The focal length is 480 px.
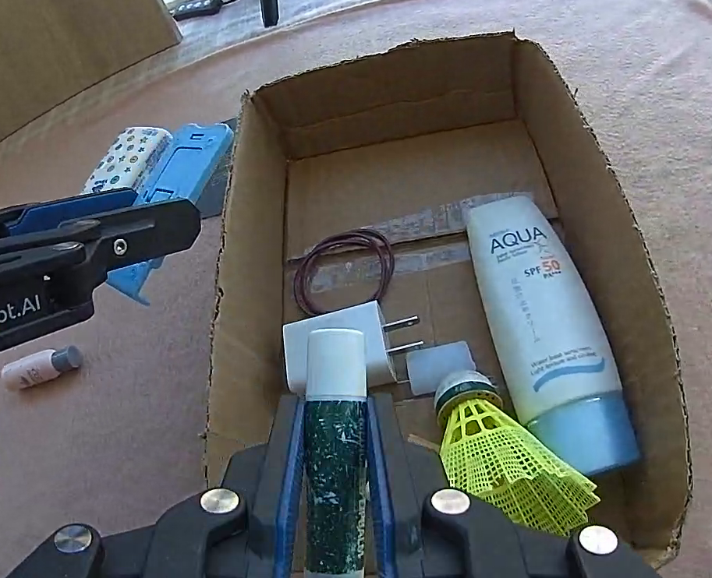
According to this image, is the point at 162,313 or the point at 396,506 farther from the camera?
the point at 162,313

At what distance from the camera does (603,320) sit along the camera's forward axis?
0.198 metres

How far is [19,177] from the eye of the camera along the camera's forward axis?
0.436m

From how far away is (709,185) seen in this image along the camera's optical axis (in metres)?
0.231

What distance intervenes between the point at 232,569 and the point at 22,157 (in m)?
0.577

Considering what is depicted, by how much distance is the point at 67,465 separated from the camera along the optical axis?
25.2cm

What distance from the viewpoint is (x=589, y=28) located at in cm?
31.6

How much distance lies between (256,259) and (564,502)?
0.179 metres

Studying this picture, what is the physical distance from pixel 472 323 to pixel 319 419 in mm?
135

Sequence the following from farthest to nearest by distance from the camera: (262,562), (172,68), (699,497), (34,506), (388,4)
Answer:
(172,68) → (388,4) → (34,506) → (699,497) → (262,562)

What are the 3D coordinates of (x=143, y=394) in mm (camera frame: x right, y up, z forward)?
(-126, -63, 263)

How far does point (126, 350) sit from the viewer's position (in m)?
0.281

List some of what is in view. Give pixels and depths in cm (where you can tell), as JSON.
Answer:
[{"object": "yellow shuttlecock", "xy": [494, 447], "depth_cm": 15.3}, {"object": "small pink bottle", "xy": [37, 368], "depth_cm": 27.3}, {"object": "white AQUA sunscreen bottle", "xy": [541, 305], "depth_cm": 19.4}, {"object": "white plug adapter", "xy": [371, 338]}, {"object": "dark red hair band", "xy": [341, 266]}, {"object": "white cap", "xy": [337, 365], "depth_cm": 11.7}]

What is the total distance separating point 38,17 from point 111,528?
527mm

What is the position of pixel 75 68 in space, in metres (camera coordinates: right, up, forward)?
(-0.332, 0.264, 0.459)

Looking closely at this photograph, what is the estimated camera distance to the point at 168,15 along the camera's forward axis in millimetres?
441

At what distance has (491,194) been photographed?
10.13 inches

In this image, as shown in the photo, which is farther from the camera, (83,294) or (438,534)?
(83,294)
